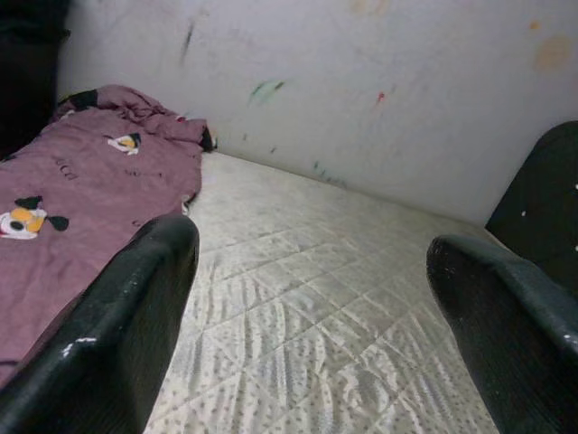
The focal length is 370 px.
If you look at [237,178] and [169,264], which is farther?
[237,178]

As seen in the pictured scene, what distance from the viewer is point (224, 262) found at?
2.595 ft

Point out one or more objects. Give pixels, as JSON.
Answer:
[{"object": "marked white wall", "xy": [360, 100]}]

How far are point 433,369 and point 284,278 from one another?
34.9cm

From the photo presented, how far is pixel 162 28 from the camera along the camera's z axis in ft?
4.012

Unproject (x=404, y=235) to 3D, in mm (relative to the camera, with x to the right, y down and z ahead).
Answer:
(392, 66, 1277)

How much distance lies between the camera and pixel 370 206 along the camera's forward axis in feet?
4.690

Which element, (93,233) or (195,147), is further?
(195,147)

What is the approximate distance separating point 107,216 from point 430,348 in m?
0.730

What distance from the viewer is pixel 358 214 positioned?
131.1 cm

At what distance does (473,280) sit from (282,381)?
0.548 m

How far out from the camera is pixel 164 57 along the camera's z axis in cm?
126.2

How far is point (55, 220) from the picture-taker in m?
0.700

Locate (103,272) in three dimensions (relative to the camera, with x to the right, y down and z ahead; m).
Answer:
(-0.036, 0.011, 0.070)

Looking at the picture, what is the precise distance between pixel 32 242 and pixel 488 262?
29.23 inches

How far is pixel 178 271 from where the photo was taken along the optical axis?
8.3 cm

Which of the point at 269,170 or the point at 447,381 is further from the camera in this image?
the point at 269,170

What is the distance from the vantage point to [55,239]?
654 mm
